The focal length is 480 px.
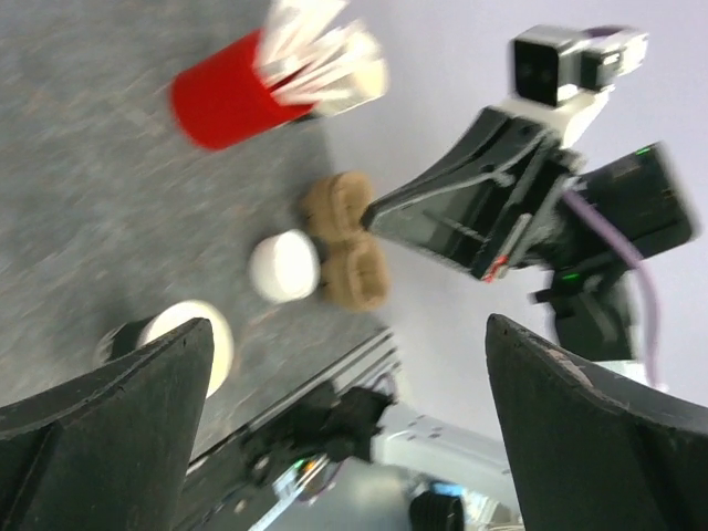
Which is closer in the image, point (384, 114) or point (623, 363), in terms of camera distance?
point (623, 363)

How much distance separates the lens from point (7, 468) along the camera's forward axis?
6.0cm

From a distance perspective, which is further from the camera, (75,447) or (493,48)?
(493,48)

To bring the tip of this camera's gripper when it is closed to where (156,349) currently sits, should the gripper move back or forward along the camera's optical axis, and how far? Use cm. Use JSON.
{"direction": "back", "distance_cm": 3.6}

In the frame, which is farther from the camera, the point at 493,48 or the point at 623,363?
the point at 493,48

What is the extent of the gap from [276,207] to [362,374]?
327 millimetres

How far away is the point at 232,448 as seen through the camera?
57.7cm

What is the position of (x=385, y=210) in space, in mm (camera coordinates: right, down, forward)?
(17, -30, 260)

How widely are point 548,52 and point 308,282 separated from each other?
1.470ft

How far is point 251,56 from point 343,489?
61.8 cm

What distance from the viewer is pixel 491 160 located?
11.12 inches

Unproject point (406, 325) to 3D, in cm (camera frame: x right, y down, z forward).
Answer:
(9.9, 11.4, 90.8)

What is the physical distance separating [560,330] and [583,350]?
0.024 m

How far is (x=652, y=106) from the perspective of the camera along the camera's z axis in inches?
24.94

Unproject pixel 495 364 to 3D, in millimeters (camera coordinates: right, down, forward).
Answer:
(41, 29, 138)

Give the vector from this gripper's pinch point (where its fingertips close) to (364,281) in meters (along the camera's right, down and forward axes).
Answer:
(0.019, 0.007, 0.636)

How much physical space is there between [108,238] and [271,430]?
0.315 meters

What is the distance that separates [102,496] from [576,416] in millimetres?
86

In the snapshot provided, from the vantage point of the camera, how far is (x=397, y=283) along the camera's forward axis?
89.3 centimetres

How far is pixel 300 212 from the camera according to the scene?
2.469 ft

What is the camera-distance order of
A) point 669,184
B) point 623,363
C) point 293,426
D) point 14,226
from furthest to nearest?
point 293,426 > point 14,226 > point 623,363 > point 669,184

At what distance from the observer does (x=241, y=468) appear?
1.912 ft

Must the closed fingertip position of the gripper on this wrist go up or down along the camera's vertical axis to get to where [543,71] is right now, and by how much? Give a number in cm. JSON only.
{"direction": "up", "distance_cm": 14.0}

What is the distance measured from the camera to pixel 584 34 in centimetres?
28.9

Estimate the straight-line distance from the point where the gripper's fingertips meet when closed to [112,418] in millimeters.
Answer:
76

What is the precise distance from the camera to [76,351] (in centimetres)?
44.5

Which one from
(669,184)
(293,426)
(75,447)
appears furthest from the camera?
(293,426)
